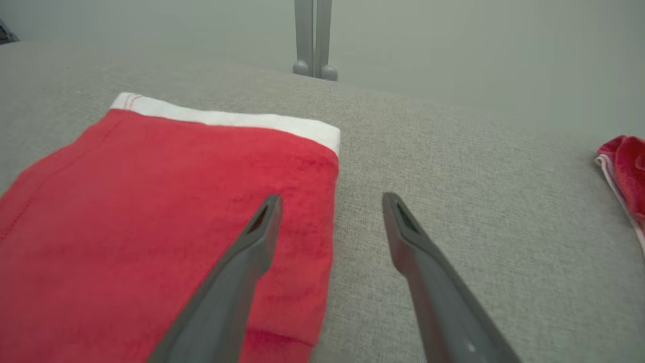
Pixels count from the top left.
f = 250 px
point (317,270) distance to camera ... 11.5 cm
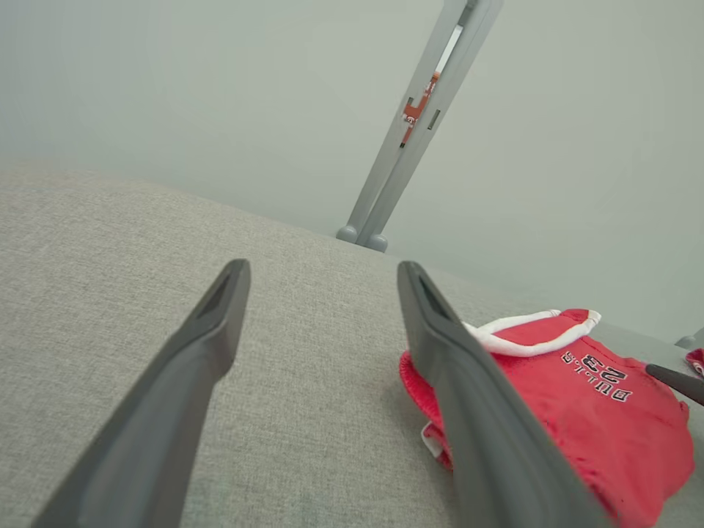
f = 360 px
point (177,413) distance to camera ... 6.0 cm
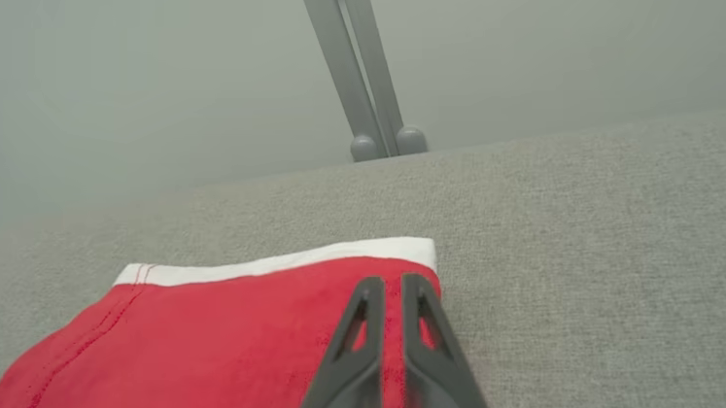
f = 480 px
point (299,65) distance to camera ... 65.5 cm
